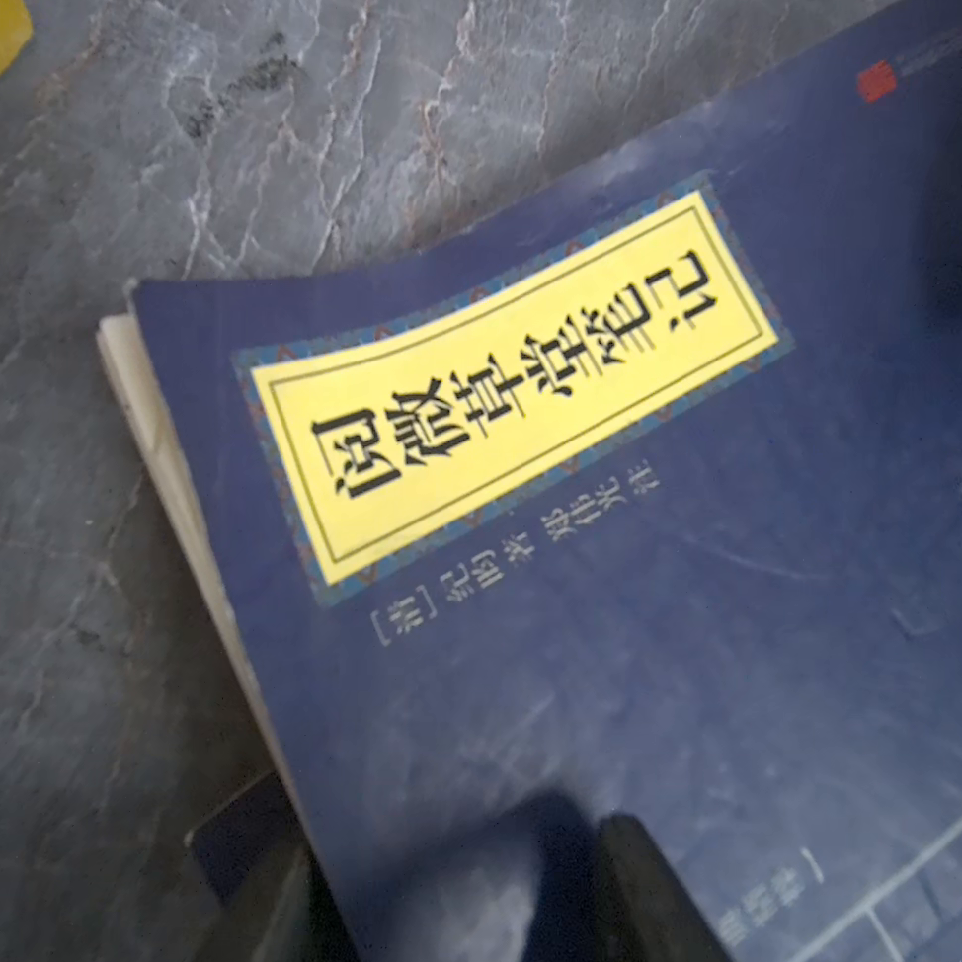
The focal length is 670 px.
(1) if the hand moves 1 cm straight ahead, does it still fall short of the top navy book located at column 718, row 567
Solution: Yes.
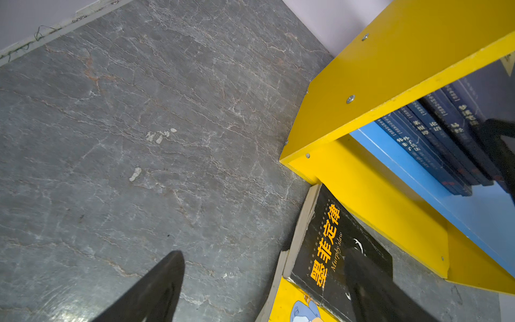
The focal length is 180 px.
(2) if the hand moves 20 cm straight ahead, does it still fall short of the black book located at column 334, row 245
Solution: No.
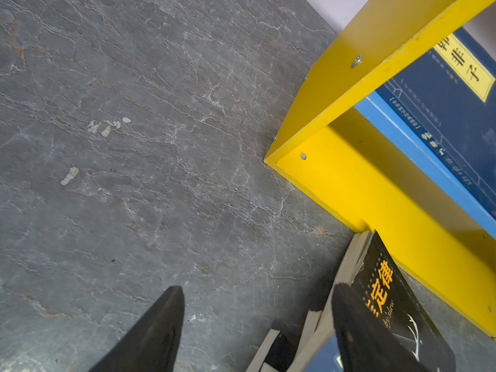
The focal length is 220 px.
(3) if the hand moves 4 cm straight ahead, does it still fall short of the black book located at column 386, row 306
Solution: Yes.
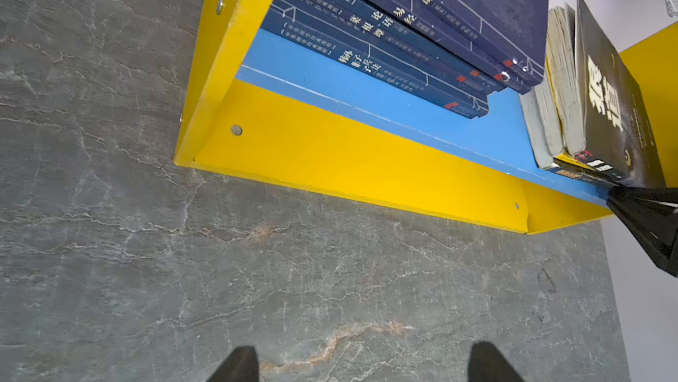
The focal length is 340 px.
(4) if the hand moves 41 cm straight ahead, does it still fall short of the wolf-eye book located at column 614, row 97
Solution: No.
